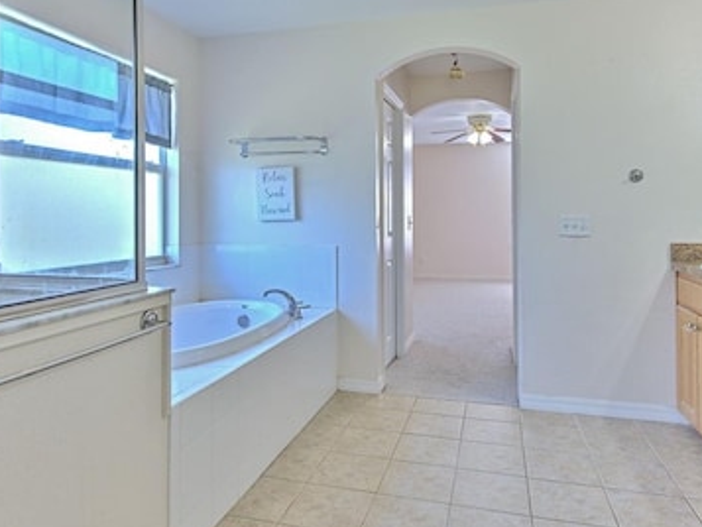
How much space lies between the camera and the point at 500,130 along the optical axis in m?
7.32

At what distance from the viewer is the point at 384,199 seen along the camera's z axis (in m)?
3.48

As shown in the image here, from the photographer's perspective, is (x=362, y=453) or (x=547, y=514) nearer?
(x=547, y=514)

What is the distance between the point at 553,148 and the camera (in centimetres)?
296

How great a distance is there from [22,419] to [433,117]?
6.06 m

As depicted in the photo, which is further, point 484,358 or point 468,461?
point 484,358

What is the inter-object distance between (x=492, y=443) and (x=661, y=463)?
76 cm

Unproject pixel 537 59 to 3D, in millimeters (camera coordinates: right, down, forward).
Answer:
(1106, -1212, 2930)

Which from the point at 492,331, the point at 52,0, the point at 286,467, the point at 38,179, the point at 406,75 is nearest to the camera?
the point at 38,179

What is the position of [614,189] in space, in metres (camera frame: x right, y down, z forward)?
(1.50, -0.43, 2.89)

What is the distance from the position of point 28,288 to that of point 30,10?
1.17 meters

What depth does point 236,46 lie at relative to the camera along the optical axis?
340 cm

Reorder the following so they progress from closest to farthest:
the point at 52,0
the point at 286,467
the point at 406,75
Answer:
the point at 52,0
the point at 286,467
the point at 406,75

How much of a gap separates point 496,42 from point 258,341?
7.23ft

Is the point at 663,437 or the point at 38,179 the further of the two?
the point at 663,437

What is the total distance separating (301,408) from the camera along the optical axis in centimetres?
285

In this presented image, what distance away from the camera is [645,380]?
117 inches

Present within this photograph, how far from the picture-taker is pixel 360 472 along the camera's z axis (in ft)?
7.86

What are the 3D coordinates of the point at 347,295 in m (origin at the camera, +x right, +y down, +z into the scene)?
(-0.03, 0.20, 3.38)

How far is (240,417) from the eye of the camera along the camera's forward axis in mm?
2187

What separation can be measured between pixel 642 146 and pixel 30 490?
310cm

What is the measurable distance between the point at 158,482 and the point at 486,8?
293 centimetres

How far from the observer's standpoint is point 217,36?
3.40 metres
